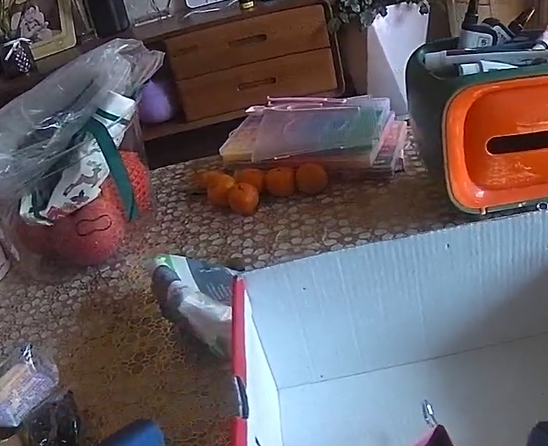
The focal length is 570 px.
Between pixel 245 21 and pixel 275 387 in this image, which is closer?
pixel 275 387

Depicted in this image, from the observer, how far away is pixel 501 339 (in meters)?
0.383

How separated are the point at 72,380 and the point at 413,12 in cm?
159.8

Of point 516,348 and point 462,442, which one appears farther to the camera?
point 516,348

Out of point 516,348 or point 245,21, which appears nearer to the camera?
point 516,348

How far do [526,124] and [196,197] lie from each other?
1.280 feet

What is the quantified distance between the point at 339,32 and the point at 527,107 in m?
1.380

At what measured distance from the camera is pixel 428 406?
0.357 m

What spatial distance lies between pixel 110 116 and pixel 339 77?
4.344 ft

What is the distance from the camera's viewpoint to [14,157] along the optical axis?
0.574 meters

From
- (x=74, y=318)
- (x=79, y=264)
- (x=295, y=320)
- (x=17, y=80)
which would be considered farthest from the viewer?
(x=17, y=80)

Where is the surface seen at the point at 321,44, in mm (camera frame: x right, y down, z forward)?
(135, -559, 1736)

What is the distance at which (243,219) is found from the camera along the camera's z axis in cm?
62.7

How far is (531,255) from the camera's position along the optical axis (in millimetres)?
348

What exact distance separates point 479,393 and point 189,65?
1.604 m

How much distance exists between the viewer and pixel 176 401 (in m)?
0.422

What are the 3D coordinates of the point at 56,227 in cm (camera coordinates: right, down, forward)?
(-23.6, 0.0, 59.2)

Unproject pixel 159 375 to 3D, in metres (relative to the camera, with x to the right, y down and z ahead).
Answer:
(-0.095, 0.121, 0.451)

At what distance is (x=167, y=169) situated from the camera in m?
0.795

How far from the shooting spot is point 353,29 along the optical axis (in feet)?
5.628

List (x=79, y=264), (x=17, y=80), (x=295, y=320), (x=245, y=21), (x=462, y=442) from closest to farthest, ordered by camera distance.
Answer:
1. (x=462, y=442)
2. (x=295, y=320)
3. (x=79, y=264)
4. (x=245, y=21)
5. (x=17, y=80)

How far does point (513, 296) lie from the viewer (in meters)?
0.364

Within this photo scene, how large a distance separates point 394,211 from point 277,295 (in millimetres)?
251
